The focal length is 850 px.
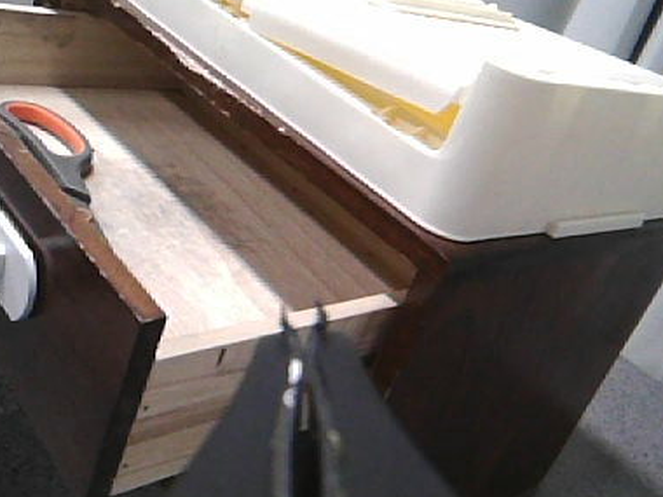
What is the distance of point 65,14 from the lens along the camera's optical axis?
1.686ft

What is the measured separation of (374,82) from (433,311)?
0.322 feet

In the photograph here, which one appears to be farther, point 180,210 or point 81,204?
point 180,210

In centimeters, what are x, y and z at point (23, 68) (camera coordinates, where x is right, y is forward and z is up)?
(-19.0, 51.6, 11.1)

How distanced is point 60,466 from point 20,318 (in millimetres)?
52

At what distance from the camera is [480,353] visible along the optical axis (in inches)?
15.53

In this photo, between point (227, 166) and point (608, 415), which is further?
point (608, 415)

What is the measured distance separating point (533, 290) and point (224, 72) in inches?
7.04

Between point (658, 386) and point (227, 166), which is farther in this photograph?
point (658, 386)

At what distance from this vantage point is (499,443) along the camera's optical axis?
483 mm

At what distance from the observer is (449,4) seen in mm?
484

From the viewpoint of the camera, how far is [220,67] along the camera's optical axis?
1.353 feet

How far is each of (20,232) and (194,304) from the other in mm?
99

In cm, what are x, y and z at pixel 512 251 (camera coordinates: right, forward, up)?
(7.6, 36.5, -0.1)

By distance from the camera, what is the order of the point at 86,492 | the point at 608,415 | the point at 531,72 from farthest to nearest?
the point at 608,415 > the point at 531,72 > the point at 86,492

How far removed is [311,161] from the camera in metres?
0.369

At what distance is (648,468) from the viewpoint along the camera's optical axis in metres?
0.654

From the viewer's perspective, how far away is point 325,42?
0.371 metres

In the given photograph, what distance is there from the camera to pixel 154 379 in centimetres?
27.4

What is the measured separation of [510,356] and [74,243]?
0.228 m

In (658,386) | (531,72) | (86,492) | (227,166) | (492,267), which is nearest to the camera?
(86,492)

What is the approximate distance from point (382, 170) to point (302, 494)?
10.62 inches

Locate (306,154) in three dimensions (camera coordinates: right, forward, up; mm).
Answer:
(-11, 370, 41)
